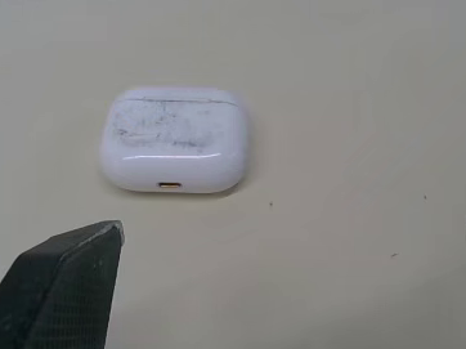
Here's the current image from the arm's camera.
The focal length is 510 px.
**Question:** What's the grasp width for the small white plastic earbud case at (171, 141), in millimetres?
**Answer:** ~47 mm

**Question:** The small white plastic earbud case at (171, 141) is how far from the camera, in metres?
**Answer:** ~0.162 m

